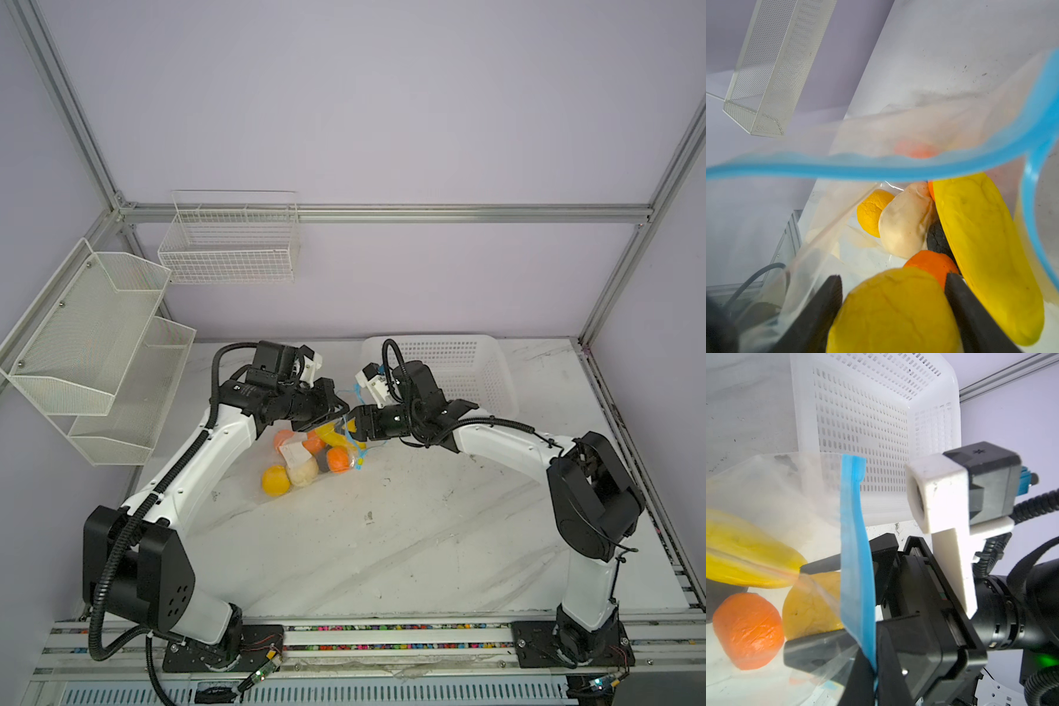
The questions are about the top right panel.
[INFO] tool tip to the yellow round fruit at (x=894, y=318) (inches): 1.0
